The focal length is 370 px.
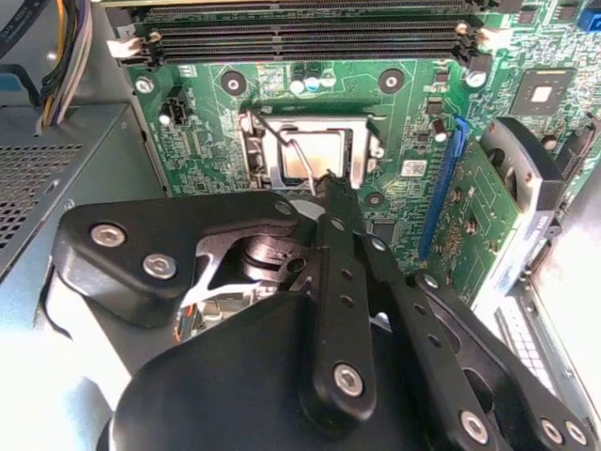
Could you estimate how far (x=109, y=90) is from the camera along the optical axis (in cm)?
19.6

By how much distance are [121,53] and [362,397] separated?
160 millimetres

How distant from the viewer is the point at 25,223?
136 millimetres

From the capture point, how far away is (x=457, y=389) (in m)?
0.07

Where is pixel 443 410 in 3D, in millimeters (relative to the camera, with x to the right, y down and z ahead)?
(26, 34, 66)

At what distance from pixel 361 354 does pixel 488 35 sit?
138 millimetres

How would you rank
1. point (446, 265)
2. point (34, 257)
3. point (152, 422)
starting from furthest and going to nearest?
point (446, 265), point (34, 257), point (152, 422)

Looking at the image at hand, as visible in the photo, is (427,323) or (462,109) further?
(462,109)

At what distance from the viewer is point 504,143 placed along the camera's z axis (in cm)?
15.5

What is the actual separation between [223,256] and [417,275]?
0.06 meters

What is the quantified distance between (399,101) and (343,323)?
0.468ft

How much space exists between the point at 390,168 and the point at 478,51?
0.259 feet

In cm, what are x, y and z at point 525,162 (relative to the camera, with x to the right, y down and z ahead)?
(8.6, -2.3, 14.1)

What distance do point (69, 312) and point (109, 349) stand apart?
13 mm

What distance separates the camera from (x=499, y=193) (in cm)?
15.3

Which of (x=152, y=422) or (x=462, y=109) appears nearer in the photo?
(x=152, y=422)

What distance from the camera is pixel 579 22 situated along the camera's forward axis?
156 mm

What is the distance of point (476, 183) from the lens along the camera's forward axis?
0.17 meters

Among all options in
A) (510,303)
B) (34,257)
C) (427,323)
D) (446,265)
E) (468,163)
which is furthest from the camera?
(510,303)

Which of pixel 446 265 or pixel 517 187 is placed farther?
pixel 446 265

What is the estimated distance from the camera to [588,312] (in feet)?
0.76

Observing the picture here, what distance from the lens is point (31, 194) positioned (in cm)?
14.9

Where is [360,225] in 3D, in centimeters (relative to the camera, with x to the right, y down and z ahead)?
(2.2, 0.1, 13.5)
